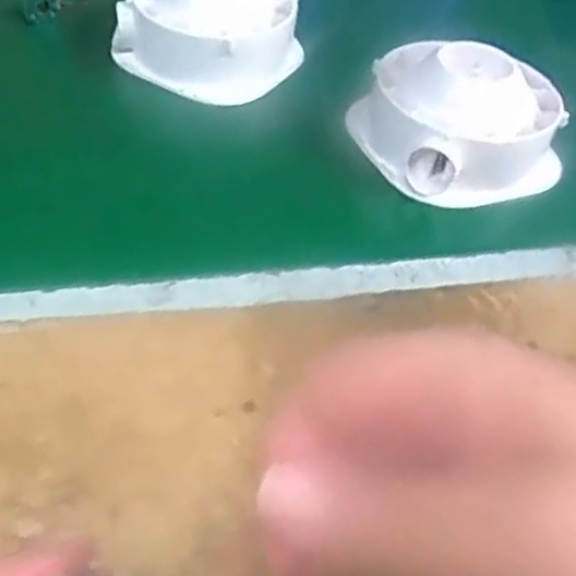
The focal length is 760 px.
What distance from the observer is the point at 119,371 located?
1.191 feet

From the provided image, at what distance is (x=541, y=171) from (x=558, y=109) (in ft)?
0.14

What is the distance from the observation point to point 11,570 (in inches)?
7.86

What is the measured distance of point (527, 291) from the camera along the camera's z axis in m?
0.46

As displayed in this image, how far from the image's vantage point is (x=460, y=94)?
52.4 cm

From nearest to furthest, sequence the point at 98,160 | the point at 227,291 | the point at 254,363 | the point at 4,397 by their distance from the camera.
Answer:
the point at 4,397
the point at 254,363
the point at 227,291
the point at 98,160

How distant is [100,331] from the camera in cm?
37.9

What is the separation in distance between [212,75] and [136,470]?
1.110 ft

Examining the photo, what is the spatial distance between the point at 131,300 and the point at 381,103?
240mm

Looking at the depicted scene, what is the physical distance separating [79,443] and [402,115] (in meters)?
0.31

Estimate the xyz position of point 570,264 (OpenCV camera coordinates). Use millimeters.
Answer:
(176, -15, 494)

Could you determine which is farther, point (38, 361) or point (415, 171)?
point (415, 171)

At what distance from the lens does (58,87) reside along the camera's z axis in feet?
2.18

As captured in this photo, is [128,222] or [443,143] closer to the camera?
[443,143]

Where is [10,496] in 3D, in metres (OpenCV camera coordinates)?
(-0.115, 0.086, 0.312)

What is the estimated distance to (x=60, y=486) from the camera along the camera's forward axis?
0.32 m

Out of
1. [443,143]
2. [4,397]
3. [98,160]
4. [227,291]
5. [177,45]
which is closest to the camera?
[4,397]

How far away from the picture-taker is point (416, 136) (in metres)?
0.51

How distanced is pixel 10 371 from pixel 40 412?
0.088 ft

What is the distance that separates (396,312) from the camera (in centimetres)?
42.7

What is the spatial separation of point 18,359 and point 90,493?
77 mm

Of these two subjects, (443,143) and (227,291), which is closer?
(227,291)

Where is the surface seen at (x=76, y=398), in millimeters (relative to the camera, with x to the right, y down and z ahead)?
(-97, 51, 349)
